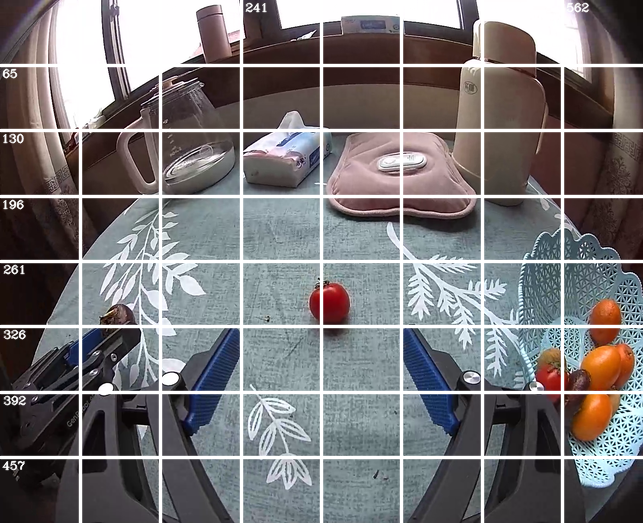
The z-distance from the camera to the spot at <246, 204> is 299 millimeters.
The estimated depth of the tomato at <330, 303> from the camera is 167 millimeters.
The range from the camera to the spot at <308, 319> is 184 millimeters.
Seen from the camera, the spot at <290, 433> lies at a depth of 126 millimeters.
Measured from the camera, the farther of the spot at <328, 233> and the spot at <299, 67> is the spot at <299, 67>.
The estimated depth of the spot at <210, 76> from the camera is 398 millimeters.
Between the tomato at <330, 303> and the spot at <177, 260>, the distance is 189 millimeters.
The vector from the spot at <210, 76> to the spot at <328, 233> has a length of 493 millimeters.
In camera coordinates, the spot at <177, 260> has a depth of 248 millimeters.
